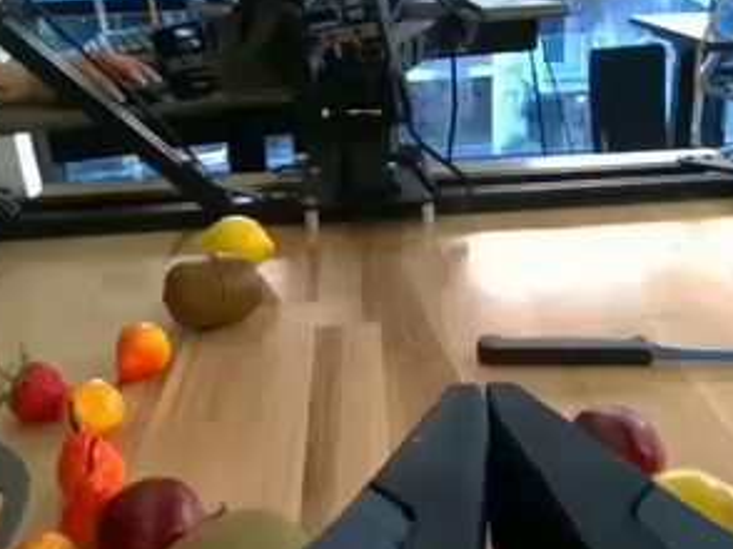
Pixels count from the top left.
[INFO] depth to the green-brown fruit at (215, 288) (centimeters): 54.3
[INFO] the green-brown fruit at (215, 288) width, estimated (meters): 0.066
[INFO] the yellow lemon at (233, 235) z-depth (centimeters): 58.7
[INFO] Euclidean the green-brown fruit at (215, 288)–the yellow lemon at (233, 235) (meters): 0.058
